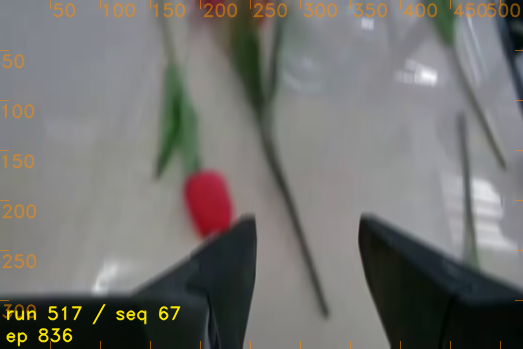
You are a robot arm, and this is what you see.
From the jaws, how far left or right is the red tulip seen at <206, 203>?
6.0 centimeters to the left.

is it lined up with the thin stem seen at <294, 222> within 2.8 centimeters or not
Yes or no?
No.

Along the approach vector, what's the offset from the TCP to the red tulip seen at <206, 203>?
10.0 centimeters.

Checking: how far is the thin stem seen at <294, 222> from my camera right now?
25.7 centimeters.

